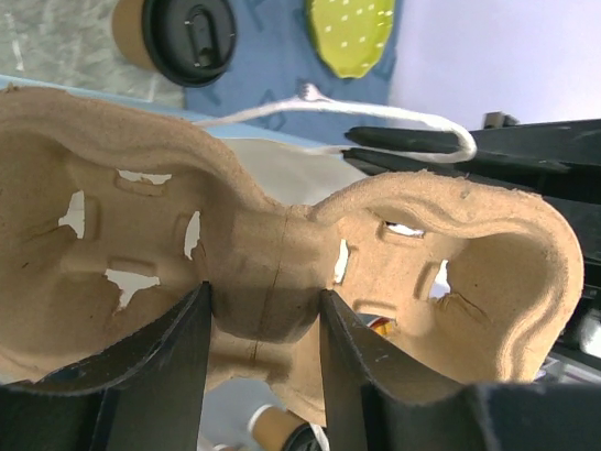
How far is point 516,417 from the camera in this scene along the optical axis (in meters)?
0.03

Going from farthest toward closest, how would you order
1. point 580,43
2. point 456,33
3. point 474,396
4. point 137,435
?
1. point 456,33
2. point 580,43
3. point 137,435
4. point 474,396

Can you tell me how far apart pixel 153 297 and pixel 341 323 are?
0.10 metres

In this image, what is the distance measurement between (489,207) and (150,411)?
0.375 feet

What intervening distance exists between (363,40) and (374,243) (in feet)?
1.86

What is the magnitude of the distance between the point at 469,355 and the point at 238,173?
11.8cm

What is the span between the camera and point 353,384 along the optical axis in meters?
0.07

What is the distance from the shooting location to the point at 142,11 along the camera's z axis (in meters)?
0.32

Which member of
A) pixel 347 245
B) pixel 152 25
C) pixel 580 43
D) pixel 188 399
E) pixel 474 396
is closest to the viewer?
pixel 474 396

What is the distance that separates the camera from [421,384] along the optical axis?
7.0cm

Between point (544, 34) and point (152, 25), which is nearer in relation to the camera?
point (152, 25)

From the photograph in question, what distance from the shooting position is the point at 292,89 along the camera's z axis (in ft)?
1.90

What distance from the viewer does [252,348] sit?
15.9cm

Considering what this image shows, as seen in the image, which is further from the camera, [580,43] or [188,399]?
[580,43]

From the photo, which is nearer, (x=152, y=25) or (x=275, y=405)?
(x=152, y=25)

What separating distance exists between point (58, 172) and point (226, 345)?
0.09 metres

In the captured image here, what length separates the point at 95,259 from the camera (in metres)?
0.17

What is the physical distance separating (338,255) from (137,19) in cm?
28.8

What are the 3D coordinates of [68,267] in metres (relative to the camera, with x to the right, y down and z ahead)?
(-0.093, 0.017, 0.169)

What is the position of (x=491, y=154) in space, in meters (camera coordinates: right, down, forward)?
(0.080, -0.030, 0.185)

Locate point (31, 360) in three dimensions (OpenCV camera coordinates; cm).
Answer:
(-9.6, 4.8, 14.6)

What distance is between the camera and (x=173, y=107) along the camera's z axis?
1.511ft

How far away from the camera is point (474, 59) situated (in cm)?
72.6
